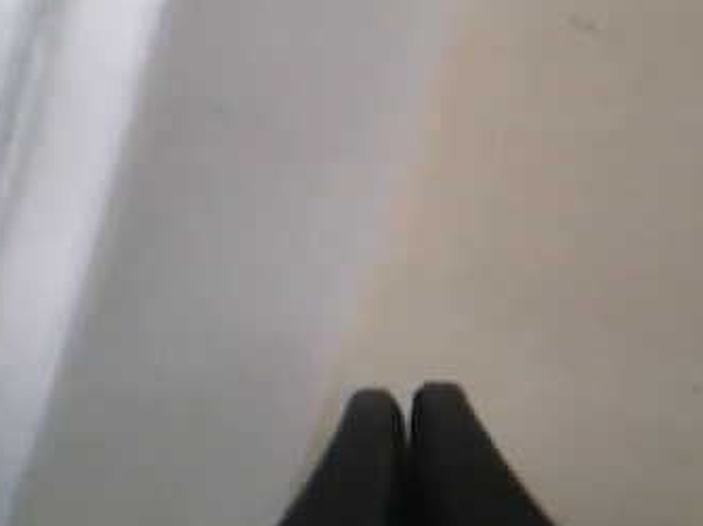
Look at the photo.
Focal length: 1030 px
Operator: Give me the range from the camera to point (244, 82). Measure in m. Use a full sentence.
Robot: The camera is separated from point (244, 82) by 0.194 metres.
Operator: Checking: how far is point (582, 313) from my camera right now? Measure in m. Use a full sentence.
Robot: The estimated depth of point (582, 313) from the camera is 0.141 metres.
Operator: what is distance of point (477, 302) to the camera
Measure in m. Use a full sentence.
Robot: Point (477, 302) is at a depth of 0.153 metres.
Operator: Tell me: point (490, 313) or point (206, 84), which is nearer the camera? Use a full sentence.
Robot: In the depth comparison of point (490, 313) and point (206, 84), the closer one is point (490, 313).
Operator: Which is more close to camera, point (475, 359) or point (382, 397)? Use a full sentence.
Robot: Between point (382, 397) and point (475, 359), the nearer to the camera turns out to be point (382, 397).
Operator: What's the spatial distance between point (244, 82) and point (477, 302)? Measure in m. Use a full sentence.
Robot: Measured in 3D, the distance from point (244, 82) to point (477, 302) is 0.069 metres.
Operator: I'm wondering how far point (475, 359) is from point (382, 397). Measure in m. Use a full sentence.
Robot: Measured point to point, point (382, 397) and point (475, 359) are 0.042 metres apart.
